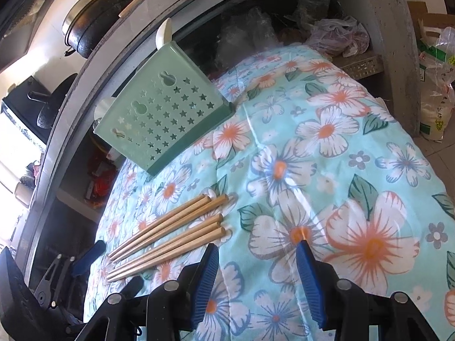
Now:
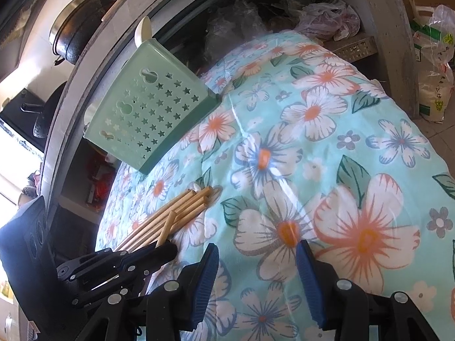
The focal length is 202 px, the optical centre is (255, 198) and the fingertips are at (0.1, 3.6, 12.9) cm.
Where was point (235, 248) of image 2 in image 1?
[250, 252]
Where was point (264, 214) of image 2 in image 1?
[278, 220]
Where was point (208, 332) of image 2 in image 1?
[221, 331]
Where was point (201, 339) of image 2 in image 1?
[214, 339]
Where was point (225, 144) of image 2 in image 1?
[241, 153]
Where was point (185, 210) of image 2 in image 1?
[199, 215]
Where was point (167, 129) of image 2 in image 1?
[179, 132]
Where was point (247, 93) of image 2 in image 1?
[262, 105]
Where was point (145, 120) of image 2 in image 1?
[159, 122]
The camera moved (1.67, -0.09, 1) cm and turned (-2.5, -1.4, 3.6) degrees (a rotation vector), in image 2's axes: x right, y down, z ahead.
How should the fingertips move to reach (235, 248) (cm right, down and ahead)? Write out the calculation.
Match in image 1: (250, 252)
Lens distortion: small
Without the rotation = (250, 252) rotated by (2.5, 1.4, -3.6) degrees = (258, 243)
Disparity in x = 258 - 235 = 23 px
Pixels from centre = 258 - 255 = 3 px
Depth = (focal length · move right - pixels from centre · move ahead) / disparity = (202 · 1.67 - 3 · 1) / 23 = (337.34 - 3) / 23 = 334.34 / 23 = 14.5 cm
Right of the camera = (x - centre x) · depth / focal length = (235 - 255) · 14.5 / 202 = -1.4 cm
Down from the camera = (y - centre y) · depth / focal length = (248 - 198) · 14.5 / 202 = 3.6 cm
Offset = (right, down, depth) - fingertips = (-1.4, 3.6, 14.5) - (0.1, 3.6, 12.9) = (-1.5, 0.0, 1.6) cm
Between the fingers? no
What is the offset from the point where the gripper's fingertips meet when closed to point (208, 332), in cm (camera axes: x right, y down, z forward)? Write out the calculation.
Match in image 1: (221, 331)
Lens distortion: too large to triangulate
Estimated depth ≈ 11.4 cm
Right of the camera ≈ -3.3 cm
Down from the camera ≈ 9.2 cm
Offset = (right, down, depth) - fingertips = (-3.3, 9.2, 11.4) - (0.1, 3.6, 12.9) = (-3.4, 5.6, -1.5) cm
Between the fingers? no
